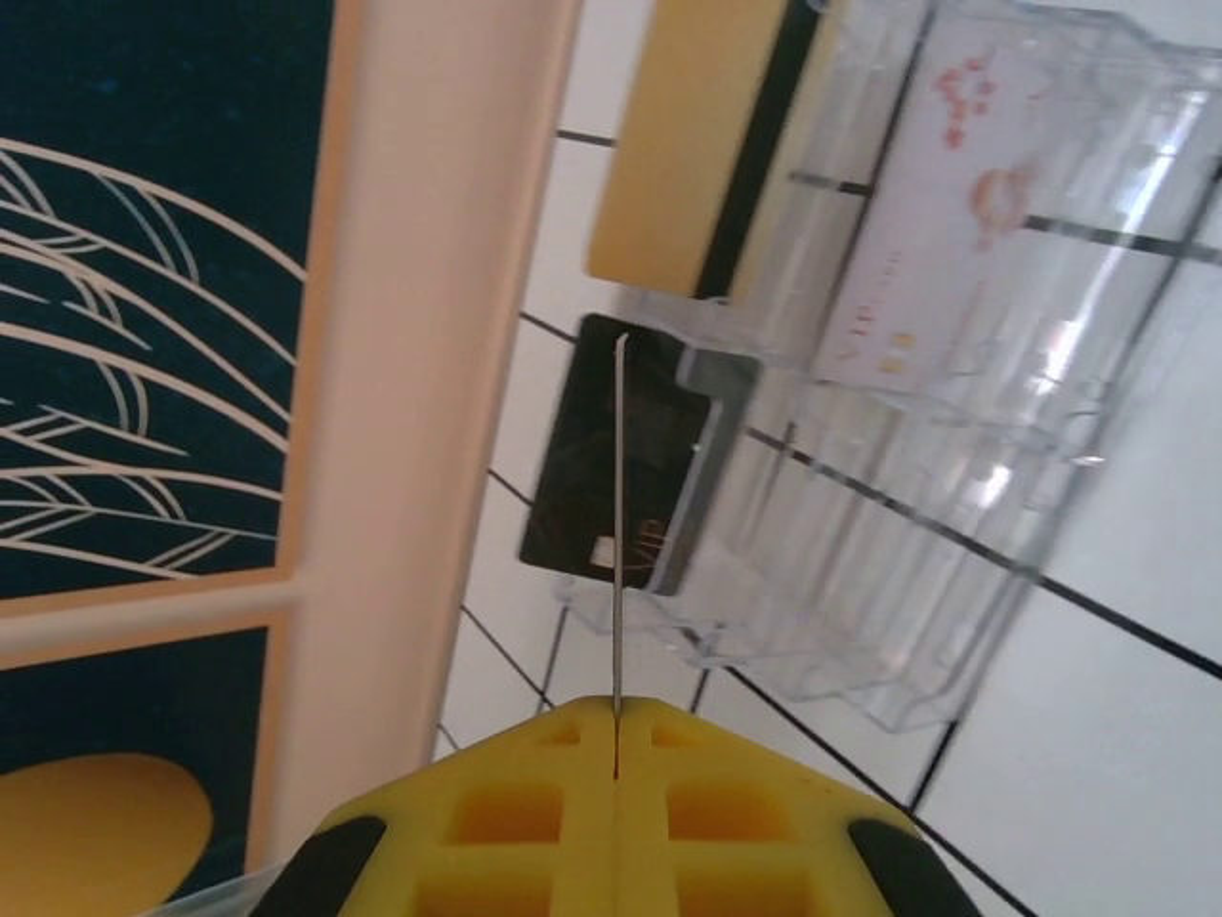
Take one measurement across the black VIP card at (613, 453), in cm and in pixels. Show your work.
True span ≈ 5.2 cm
Opposite edges: (552, 436), (714, 481)
Span in pixels = √((714 − 552)² + (481 − 436)²) = 168 px
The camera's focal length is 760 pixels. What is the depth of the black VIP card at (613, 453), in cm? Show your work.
Depth = focal length × true span ÷ span in pixels = 760 × 5.2 ÷ 168 = 23.5 cm
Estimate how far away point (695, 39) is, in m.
0.18
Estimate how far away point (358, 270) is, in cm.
40.3
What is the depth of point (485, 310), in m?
0.46
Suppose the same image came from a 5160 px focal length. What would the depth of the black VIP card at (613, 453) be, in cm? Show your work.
Depth = focal length × true span ÷ span in pixels = 5160 × 5.2 ÷ 168 = 159.7 cm
